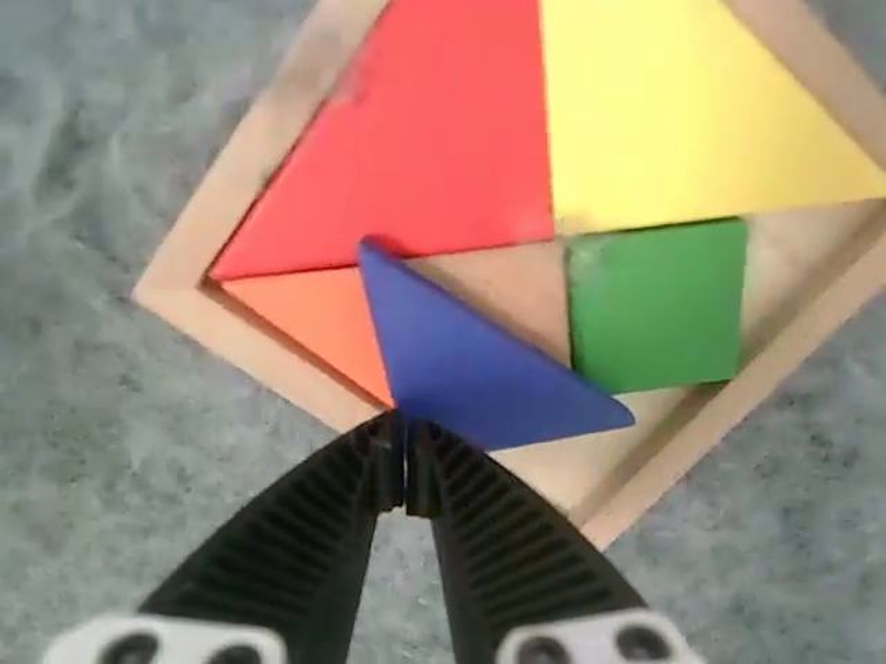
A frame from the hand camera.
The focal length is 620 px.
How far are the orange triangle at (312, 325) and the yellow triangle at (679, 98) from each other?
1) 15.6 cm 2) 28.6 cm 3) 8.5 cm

3

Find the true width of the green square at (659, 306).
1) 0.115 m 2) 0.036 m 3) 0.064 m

2

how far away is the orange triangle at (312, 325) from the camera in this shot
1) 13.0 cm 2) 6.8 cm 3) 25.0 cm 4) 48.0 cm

1

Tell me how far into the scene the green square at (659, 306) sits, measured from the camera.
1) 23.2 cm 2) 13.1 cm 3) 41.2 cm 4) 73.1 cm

2

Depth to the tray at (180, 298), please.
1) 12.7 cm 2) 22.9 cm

1

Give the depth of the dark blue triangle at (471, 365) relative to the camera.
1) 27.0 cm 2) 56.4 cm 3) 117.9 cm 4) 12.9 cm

4

